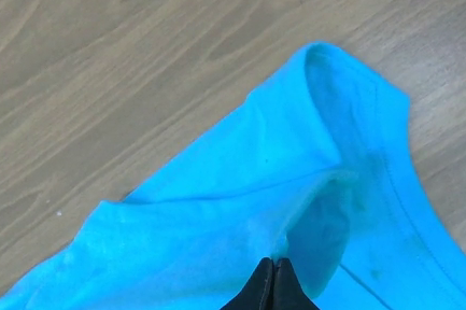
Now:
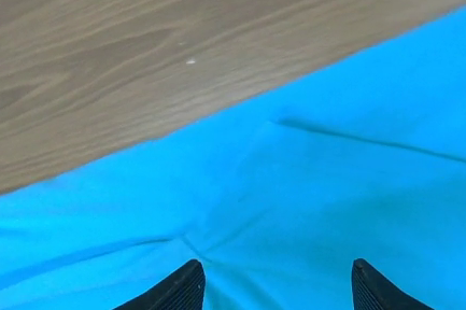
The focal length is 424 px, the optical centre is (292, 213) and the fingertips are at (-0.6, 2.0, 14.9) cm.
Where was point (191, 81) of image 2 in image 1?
[63, 229]
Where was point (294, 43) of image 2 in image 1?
[135, 179]
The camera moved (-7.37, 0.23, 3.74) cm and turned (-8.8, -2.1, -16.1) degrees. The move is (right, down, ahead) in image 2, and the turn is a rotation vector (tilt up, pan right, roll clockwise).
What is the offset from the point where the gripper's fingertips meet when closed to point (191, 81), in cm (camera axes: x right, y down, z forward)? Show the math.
Match in image 1: (63, 229)
Lens distortion: small
Corrected for the turn = (63, 229) rotated by (8.8, 2.1, 16.1) degrees = (92, 103)
Shift in x = 92 − 191 = -99 px
Pixels from centre = 92 − 292 = -200 px
Depth = (focal length × move right − pixels from centre × move ahead) ÷ shift = (424 × (-7.37) − (-200) × 3.74) ÷ (-99) = (-3124.88 − (-748)) ÷ (-99) = -2376.88 ÷ (-99) = 24.0 cm
Right of the camera = (x − centre x) × depth ÷ focal length = (191 − 292) × 24.0 ÷ 424 = -5.7 cm
Down from the camera = (y − centre y) × depth ÷ focal length = (81 − 213) × 24.0 ÷ 424 = -7.5 cm
Offset = (right, down, depth) − fingertips = (-5.7, -7.5, 24.0) − (-0.6, 2.0, 14.9) = (-5.1, -9.5, 9.1) cm
Between the fingers? no
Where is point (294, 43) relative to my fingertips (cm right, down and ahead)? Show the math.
Match in image 1: (135, 179)
Lens distortion: small
Corrected for the turn = (135, 179) rotated by (8.8, 2.1, 16.1) degrees = (173, 72)
Shift in x = 173 − 294 = -121 px
Pixels from centre = 173 − 292 = -119 px
Depth = (focal length × move right − pixels from centre × move ahead) ÷ shift = (424 × (-7.37) − (-119) × 3.74) ÷ (-121) = (-3124.88 − (-445.06)) ÷ (-121) = -2679.82 ÷ (-121) = 22.1 cm
Right of the camera = (x − centre x) × depth ÷ focal length = (294 − 292) × 22.1 ÷ 424 = 0.1 cm
Down from the camera = (y − centre y) × depth ÷ focal length = (43 − 213) × 22.1 ÷ 424 = -8.9 cm
Offset = (right, down, depth) − fingertips = (0.1, -8.9, 22.1) − (-0.6, 2.0, 14.9) = (0.7, -10.9, 7.2) cm
Between the fingers? no
